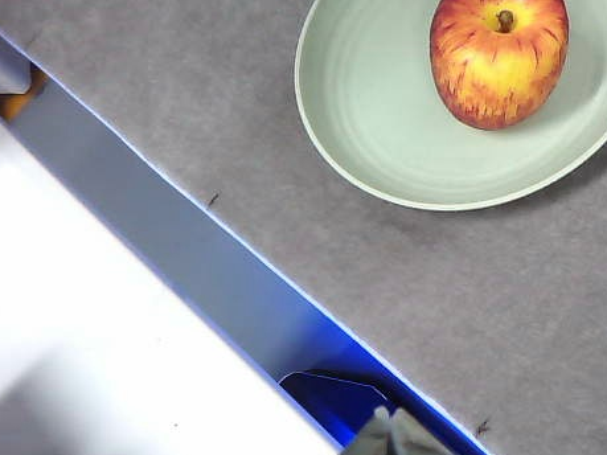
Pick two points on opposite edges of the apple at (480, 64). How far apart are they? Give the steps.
Actual size ≈ 6.5 cm
Endpoints: (431, 64), (564, 64)
Apparent size = 564 − 431 = 133 px
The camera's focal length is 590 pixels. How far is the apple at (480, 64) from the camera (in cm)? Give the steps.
Distance from the camera = focal length × actual size / apparent size = 590 × 6.5 / 133 = 28.8 cm
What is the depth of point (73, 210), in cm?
40.8
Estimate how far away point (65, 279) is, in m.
0.40
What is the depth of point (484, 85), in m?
0.29
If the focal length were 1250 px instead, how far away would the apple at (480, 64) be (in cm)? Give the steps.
Distance from the camera = focal length × actual size / apparent size = 1250 × 6.5 / 133 = 61.1 cm
